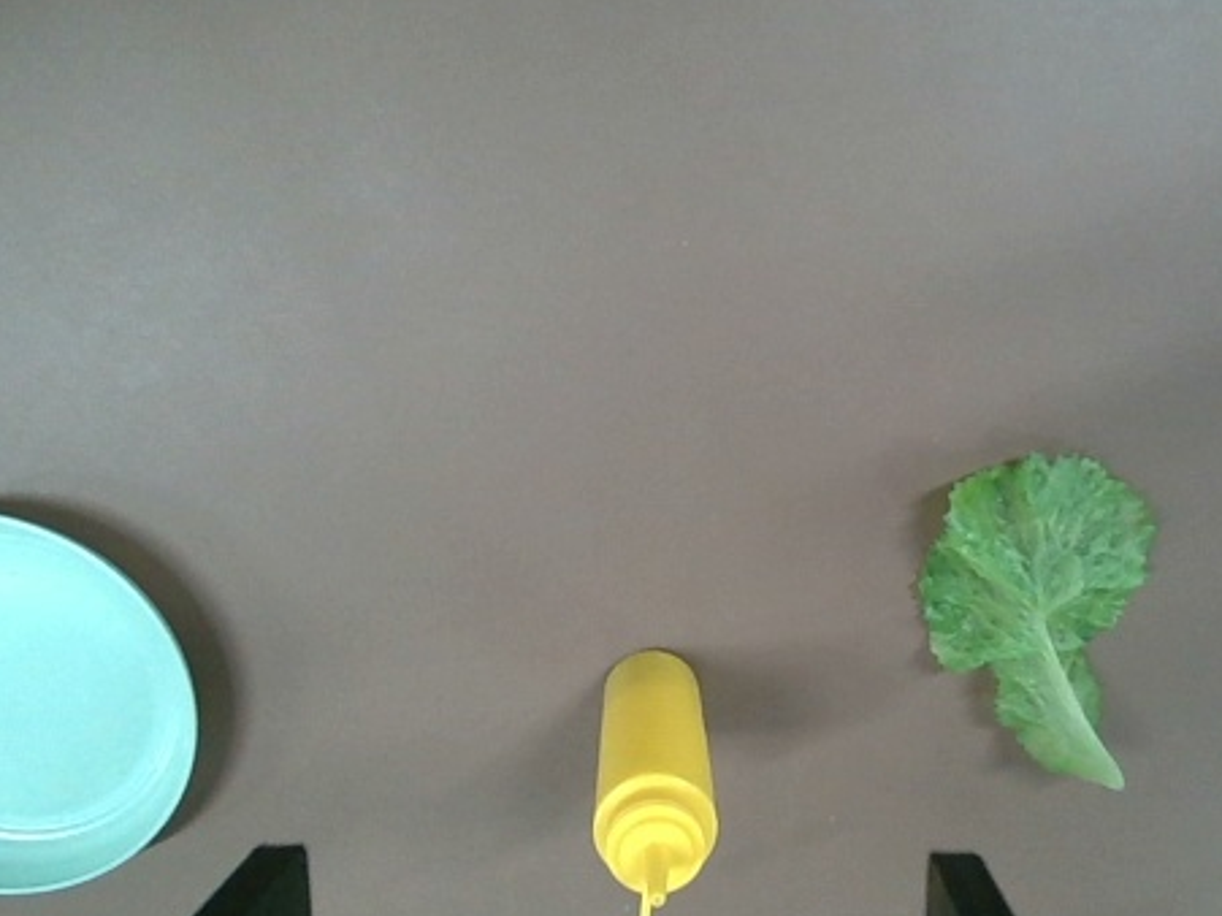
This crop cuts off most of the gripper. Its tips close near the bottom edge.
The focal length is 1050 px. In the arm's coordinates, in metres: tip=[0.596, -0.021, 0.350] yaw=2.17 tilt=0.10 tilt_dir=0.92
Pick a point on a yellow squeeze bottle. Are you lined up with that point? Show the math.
Yellow squeeze bottle: at (657, 787)
Where the gripper would land: (644, 469)
Error right in the picture ~ 0.003 m
Error up in the picture ~ -0.098 m
Picture right, in the arm's axes = (cos(yaw), sin(yaw)) = (cos(2.17), sin(2.17)) = (-0.564, 0.826)
Picture up, in the arm's axes = (-sin(yaw), cos(yaw)) = (-0.826, -0.564)
Move = error right * picture right + error up * picture up = 0.003 * (-0.564, 0.826) + (-0.098) * (-0.826, -0.564) = (0.079, 0.058) m
Target = tip + move = (0.596, -0.021) + (0.079, 0.058) = (0.675, 0.037) m
Distance to move = sqrt(0.079**2 + 0.058**2) = 0.098 m
Lined up (within 0.02 m)? 0.098 >= 0.02, so no
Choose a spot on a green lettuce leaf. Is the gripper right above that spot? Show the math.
Green lettuce leaf: at (1036, 559)
Where the gripper would land: (644, 469)
Error right in the picture ~ 0.188 m
Error up in the picture ~ -0.045 m
Picture right, in the arm's axes = (cos(yaw), sin(yaw)) = (cos(2.17), sin(2.17)) = (-0.564, 0.826)
Picture up, in the arm's axes = (-sin(yaw), cos(yaw)) = (-0.826, -0.564)
Move = error right * picture right + error up * picture up = 0.188 * (-0.564, 0.826) + (-0.045) * (-0.826, -0.564) = (-0.069, 0.181) m
Target = tip + move = (0.596, -0.021) + (-0.069, 0.181) = (0.527, 0.160) m
Distance to move = sqrt((-0.069)**2 + 0.181**2) = 0.194 m
Lined up (within 0.02 m)? 0.194 >= 0.02, so no
